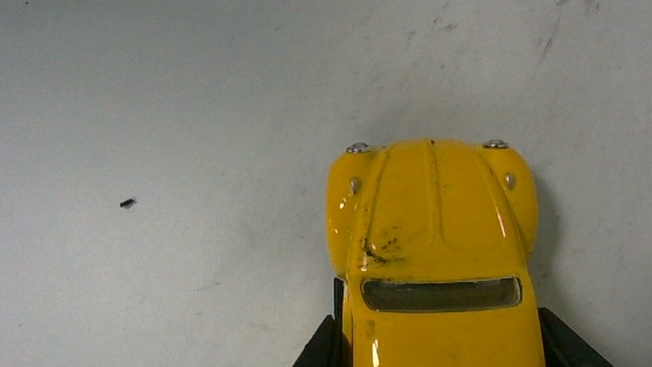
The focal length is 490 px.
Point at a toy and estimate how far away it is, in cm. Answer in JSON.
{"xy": [435, 286], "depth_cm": 8.9}
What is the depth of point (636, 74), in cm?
13.4
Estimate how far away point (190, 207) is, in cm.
12.0
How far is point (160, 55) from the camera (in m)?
0.130
